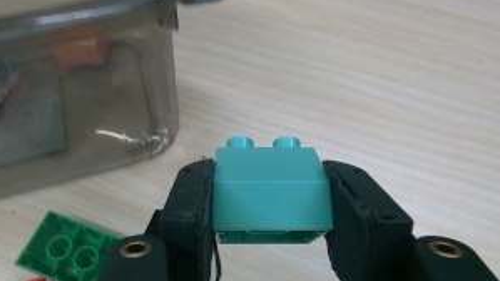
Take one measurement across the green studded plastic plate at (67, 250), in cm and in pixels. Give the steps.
Physical size ≈ 3.3 cm
Opposite edges: (52, 280), (82, 221)
Apparent size = sqrt((82 - 52)^2 + (280 - 221)^2) = 66 px
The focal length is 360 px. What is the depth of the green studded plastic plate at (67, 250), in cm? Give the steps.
Depth = focal length * physical size / apparent size = 360 * 3.3 / 66 = 18.0 cm
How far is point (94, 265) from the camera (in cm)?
18.5
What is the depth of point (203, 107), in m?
0.261
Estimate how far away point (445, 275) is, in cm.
6.2
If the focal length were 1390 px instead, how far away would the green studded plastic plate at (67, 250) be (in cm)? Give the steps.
Depth = focal length * physical size / apparent size = 1390 * 3.3 / 66 = 69.5 cm
